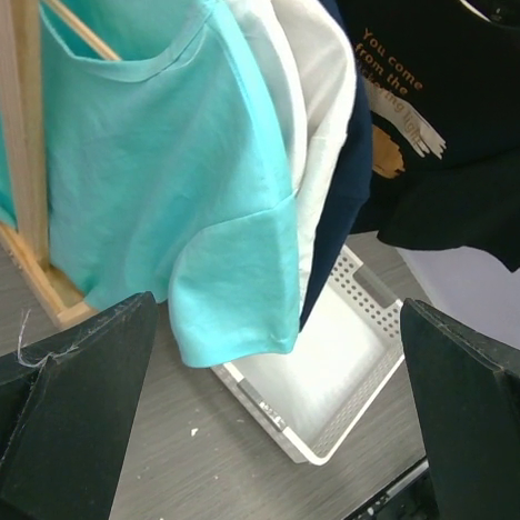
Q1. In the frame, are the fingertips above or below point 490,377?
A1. Above

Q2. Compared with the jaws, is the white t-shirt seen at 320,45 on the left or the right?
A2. Right

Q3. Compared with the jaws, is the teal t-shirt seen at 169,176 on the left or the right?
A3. Left

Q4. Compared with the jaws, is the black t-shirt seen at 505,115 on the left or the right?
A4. Right

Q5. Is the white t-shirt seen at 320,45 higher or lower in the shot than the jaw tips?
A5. Higher

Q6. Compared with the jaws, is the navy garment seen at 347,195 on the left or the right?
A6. Right

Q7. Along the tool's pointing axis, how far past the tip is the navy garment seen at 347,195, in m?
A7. 0.188 m

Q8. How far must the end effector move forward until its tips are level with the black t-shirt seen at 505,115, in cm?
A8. 25.3 cm

